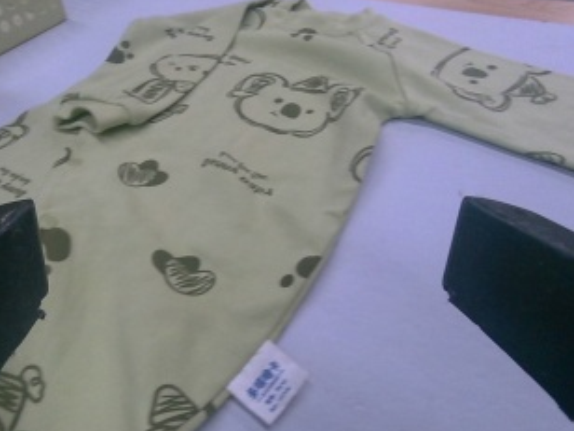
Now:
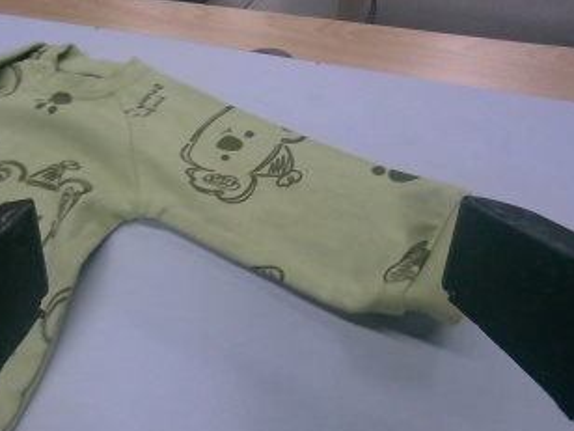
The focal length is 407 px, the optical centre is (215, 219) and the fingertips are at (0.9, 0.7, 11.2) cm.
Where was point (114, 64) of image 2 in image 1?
[345, 14]
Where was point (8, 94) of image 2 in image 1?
[256, 29]
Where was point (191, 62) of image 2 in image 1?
[415, 17]
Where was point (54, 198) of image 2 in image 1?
[324, 98]
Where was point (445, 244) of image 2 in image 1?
out of view
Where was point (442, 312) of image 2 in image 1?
out of view
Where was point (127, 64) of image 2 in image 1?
[361, 13]
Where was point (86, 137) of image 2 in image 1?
[341, 59]
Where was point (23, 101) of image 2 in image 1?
[272, 34]
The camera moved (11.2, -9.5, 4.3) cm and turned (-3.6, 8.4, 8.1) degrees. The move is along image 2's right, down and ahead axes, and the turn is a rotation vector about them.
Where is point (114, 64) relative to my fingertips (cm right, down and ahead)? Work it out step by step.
In image 1: (345, 14)
Lens distortion: small
Without the rotation = (345, 14) rotated by (3.6, -8.4, -8.1) degrees = (254, -25)
Disparity in x = 254 - 114 = 140 px
Pixels from centre = 254 - 215 = 39 px
Depth = (focal length * move right - pixels from centre * move ahead) / disparity = (407 * 11.2 - 39 * 4.3) / 140 = (4558.4 - 167.7) / 140 = 4390.7 / 140 = 31.4 cm
Right of the camera = (x - centre x) * depth / focal length = (114 - 215) * 31.4 / 407 = -7.8 cm
Down from the camera = (y - centre y) * depth / focal length = (64 - 219) * 31.4 / 407 = -12.0 cm
From the fingertips = (right, down, depth) - fingertips = (-7.8, -12.0, 31.4) - (0.9, 0.7, 11.2) = (-8.7, -12.7, 20.2) cm
Would closing now pinch that exact spot? no
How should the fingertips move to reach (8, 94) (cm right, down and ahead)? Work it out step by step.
In image 1: (256, 29)
Lens distortion: small
Without the rotation = (256, 29) rotated by (3.6, -8.4, -8.1) degrees = (167, -3)
Disparity in x = 167 - 8 = 159 px
Pixels from centre = 167 - 215 = -48 px
Depth = (focal length * move right - pixels from centre * move ahead) / disparity = (407 * 11.2 - (-48) * 4.3) / 159 = (4558.4 - (-206.4)) / 159 = 4764.8 / 159 = 30.0 cm
Right of the camera: about -15.4 cm
Down from the camera: about -9.4 cm
From the fingertips = (right, down, depth) - fingertips = (-15.4, -9.4, 30.0) - (0.9, 0.7, 11.2) = (-16.3, -10.1, 18.8) cm
Would closing now pinch that exact spot? no
